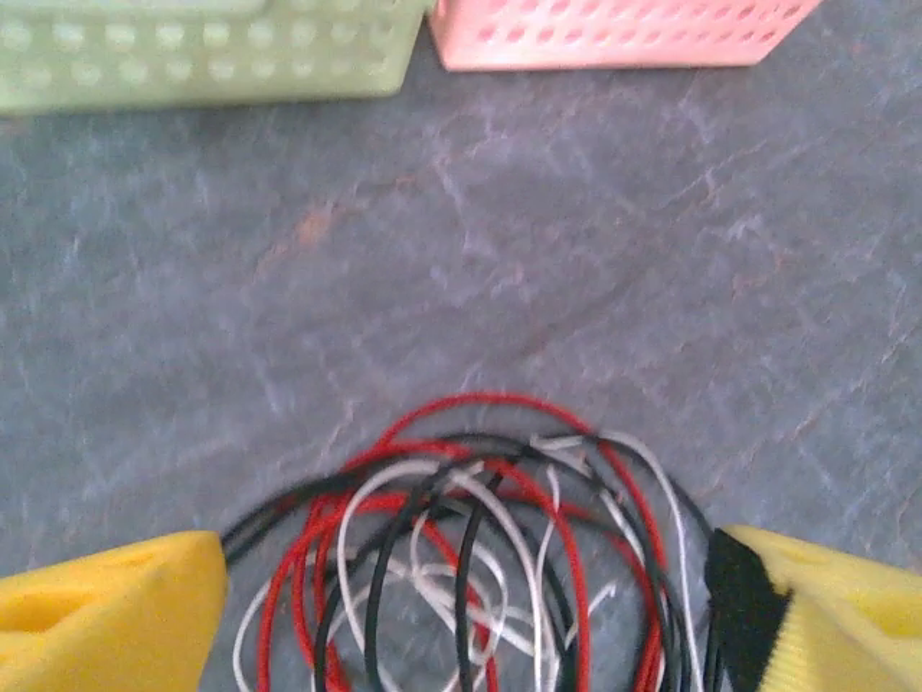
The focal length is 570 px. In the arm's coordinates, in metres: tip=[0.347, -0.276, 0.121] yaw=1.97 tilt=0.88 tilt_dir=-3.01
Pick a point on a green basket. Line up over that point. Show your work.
Green basket: at (72, 54)
Going straight down, the gripper lands at: (382, 566)
Gap right in the image ≈ -0.111 m
Gap up in the image ≈ 0.156 m
Image right, in the arm's axes = (cos(yaw), sin(yaw)) = (cos(1.97), sin(1.97)) = (-0.389, 0.921)
Image up, in the arm's axes = (-sin(yaw), cos(yaw)) = (-0.921, -0.389)
Move = gap right × image right + gap up × image up = -0.111 × (-0.389, 0.921) + 0.156 × (-0.921, -0.389) = (-0.100, -0.163) m
New position = tip + move = (0.347, -0.276) + (-0.100, -0.163) = (0.247, -0.439) m
Distance to move = √((-0.100)² + (-0.163)²) = 0.191 m
Lined up before moving (within 0.02 m)? 0.191 ≥ 0.02, so no
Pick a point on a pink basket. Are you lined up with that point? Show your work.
Pink basket: at (481, 35)
Going straight down, the gripper lands at: (382, 566)
Gap right in the image ≈ 0.033 m
Gap up in the image ≈ 0.214 m
Image right, in the arm's axes = (cos(yaw), sin(yaw)) = (cos(1.97), sin(1.97)) = (-0.389, 0.921)
Image up, in the arm's axes = (-sin(yaw), cos(yaw)) = (-0.921, -0.389)
Move = gap right × image right + gap up × image up = 0.033 × (-0.389, 0.921) + 0.214 × (-0.921, -0.389) = (-0.210, -0.053) m
New position = tip + move = (0.347, -0.276) + (-0.210, -0.053) = (0.137, -0.329) m
Distance to move = √((-0.210)² + (-0.053)²) = 0.217 m
Lined up (within 0.02 m)? 0.217 ≥ 0.02, so no
